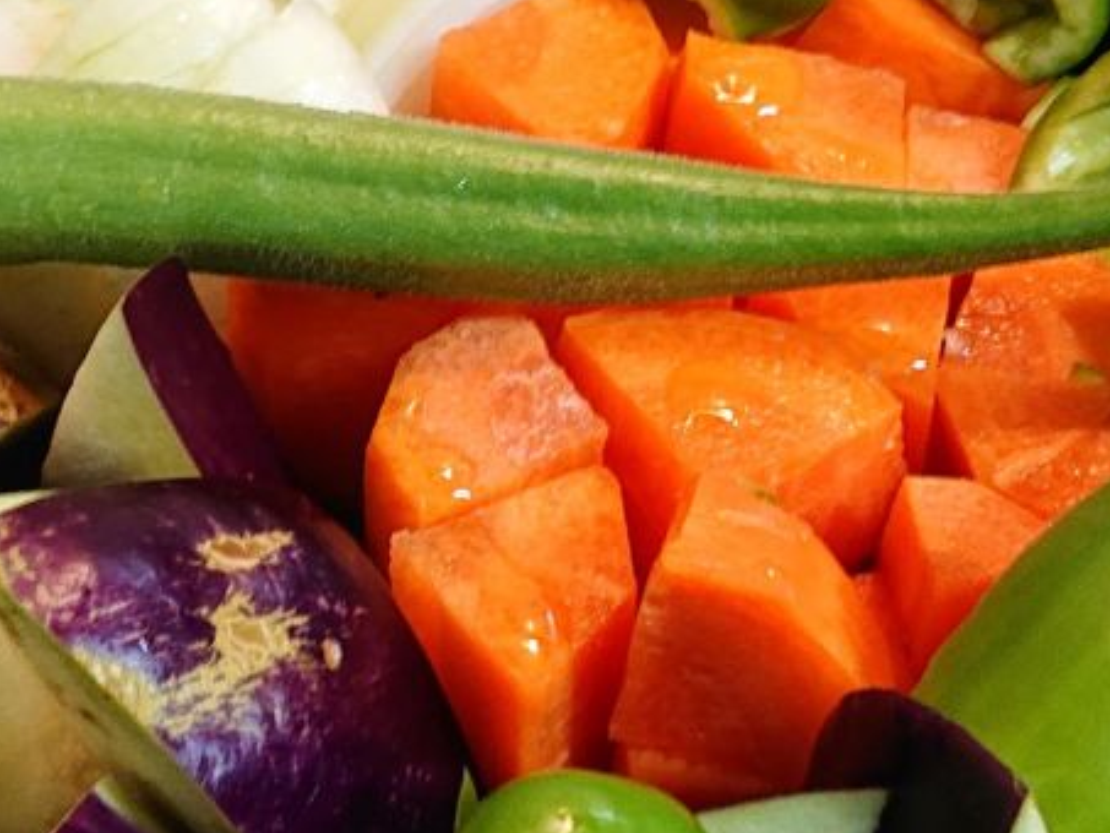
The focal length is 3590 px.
Operator: For this image, determine the depth of the diced carrot at (x=736, y=417). Roughly is fine.
Robot: Maybe 38 cm.
Operator: Not the length, the width: how wide is the diced carrot at (x=736, y=417)? Roughly is fine.
Robot: It's about 3 cm across.
Operator: How much distance lies between the purple eggplant piece at (x=248, y=697) and the diced carrot at (x=736, y=417), point to point? Roughly is fine.
Robot: I'd say 7 cm.
